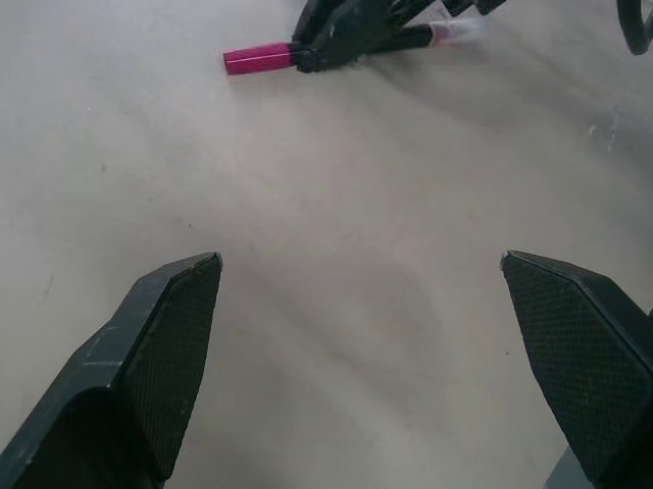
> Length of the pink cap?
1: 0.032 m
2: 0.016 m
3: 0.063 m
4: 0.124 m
1
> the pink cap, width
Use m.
0.013 m
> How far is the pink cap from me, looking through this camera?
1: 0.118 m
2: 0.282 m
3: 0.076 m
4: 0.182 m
4
